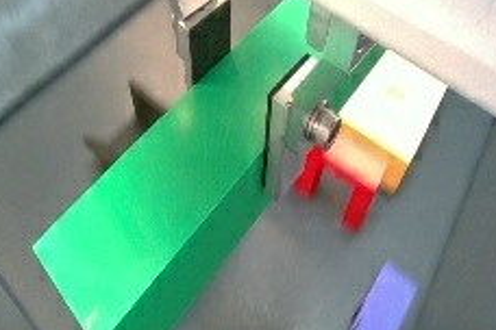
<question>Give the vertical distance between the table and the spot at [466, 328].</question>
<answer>0.064 m.</answer>
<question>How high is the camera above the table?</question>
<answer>0.343 m.</answer>
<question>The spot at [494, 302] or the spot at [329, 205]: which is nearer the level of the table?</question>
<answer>The spot at [329, 205].</answer>
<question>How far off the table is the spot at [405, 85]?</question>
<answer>0.054 m.</answer>
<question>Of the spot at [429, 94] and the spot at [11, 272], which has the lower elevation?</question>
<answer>The spot at [11, 272].</answer>
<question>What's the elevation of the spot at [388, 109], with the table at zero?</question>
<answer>0.053 m.</answer>
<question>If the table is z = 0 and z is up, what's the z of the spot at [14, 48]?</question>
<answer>0.039 m.</answer>
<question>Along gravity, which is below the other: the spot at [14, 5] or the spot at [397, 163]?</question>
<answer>The spot at [397, 163].</answer>
